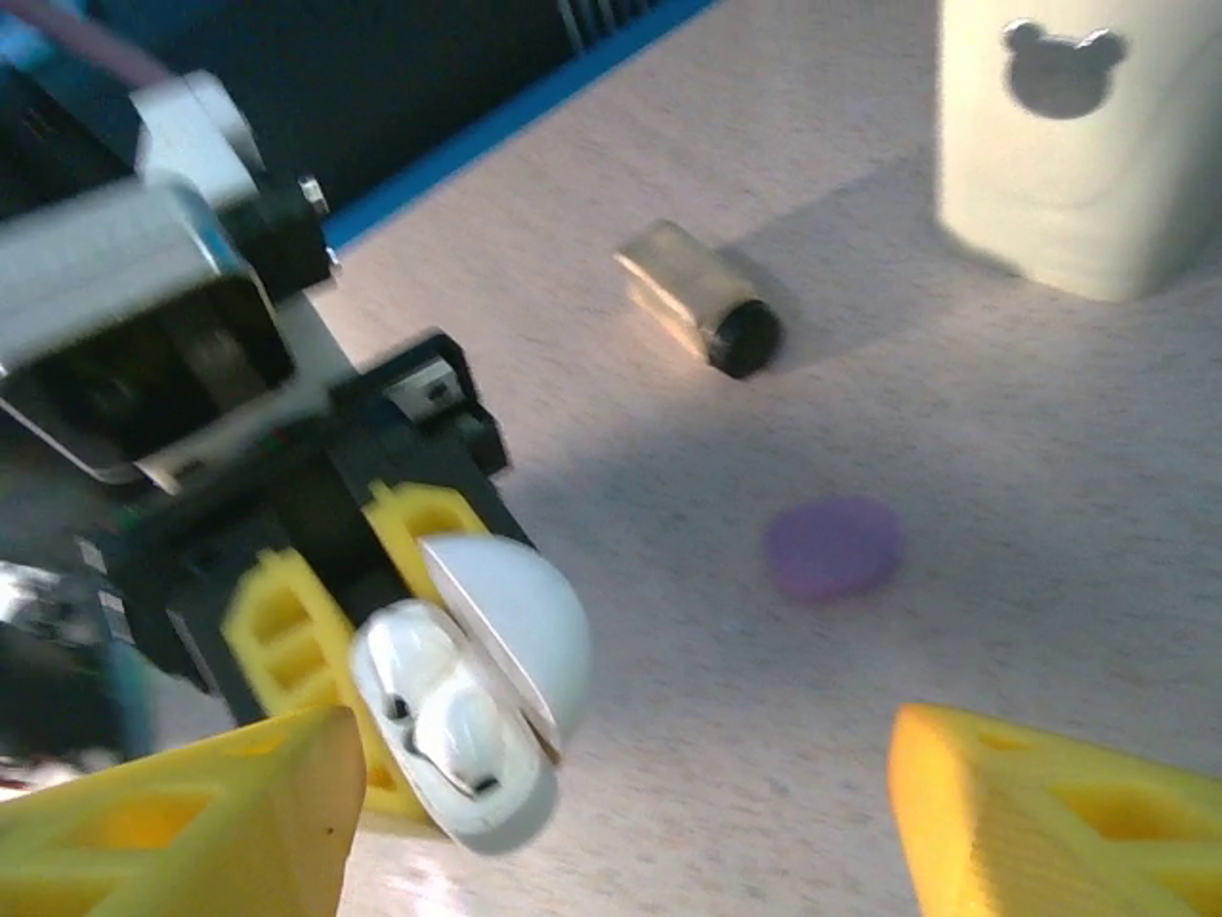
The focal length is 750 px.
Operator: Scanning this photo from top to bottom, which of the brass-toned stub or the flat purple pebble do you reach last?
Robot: the flat purple pebble
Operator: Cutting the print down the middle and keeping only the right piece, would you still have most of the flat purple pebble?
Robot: yes
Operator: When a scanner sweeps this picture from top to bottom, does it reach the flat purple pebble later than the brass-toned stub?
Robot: yes
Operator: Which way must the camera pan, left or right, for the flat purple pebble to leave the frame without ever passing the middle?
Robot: left
